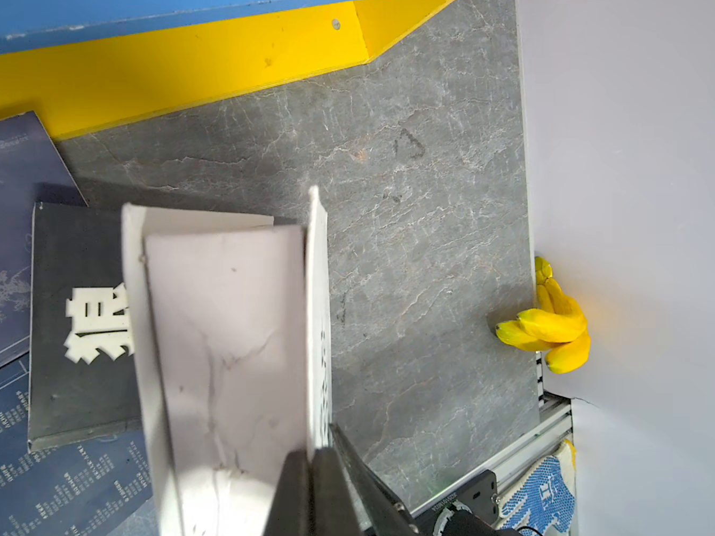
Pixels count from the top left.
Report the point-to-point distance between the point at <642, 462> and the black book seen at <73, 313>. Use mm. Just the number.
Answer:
771
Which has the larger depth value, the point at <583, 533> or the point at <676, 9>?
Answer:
point at <583, 533>
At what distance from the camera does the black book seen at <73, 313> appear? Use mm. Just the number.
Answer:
211
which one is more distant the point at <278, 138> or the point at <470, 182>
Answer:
point at <470, 182>
